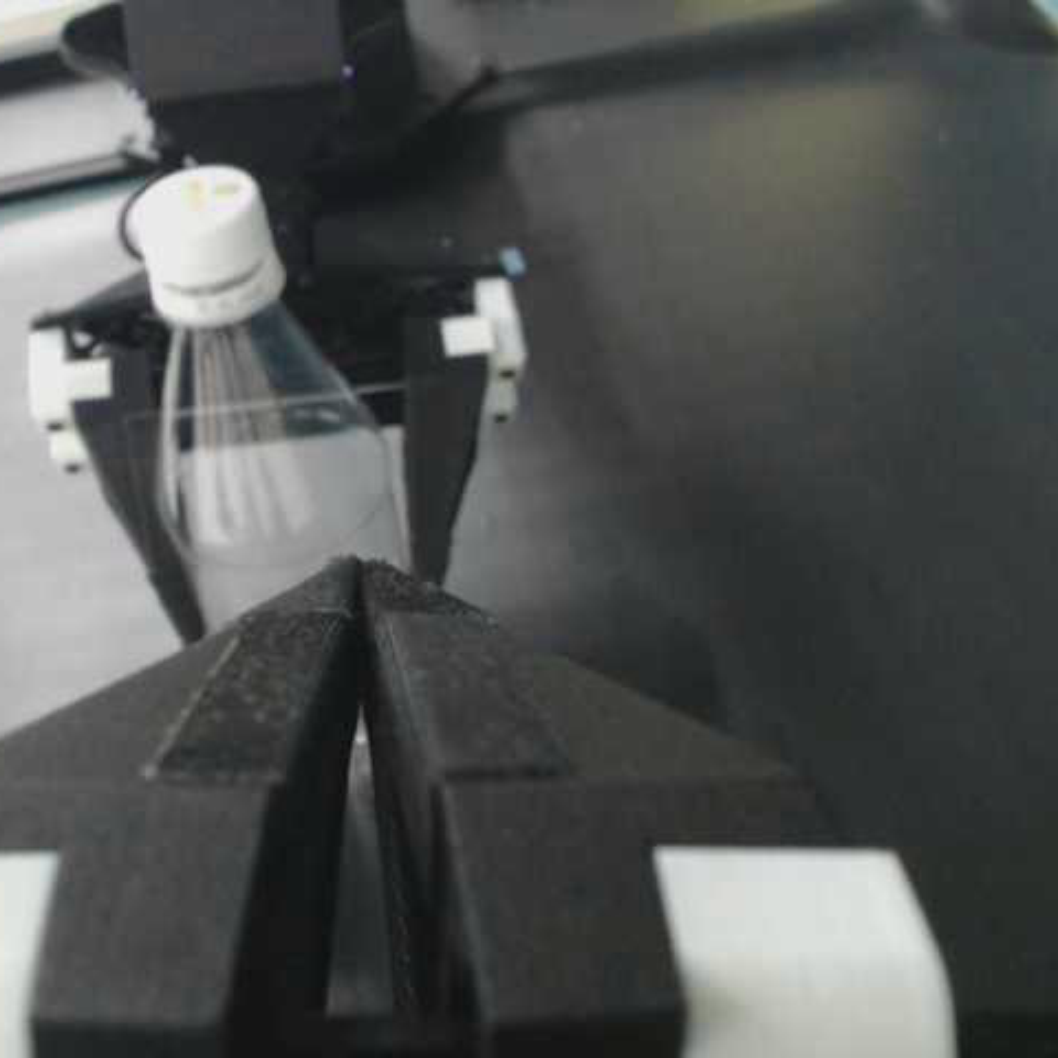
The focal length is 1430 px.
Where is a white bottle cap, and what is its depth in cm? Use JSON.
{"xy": [203, 236], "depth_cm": 32.5}
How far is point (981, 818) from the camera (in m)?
0.401
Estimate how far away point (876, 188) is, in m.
0.643
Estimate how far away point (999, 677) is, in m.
0.435
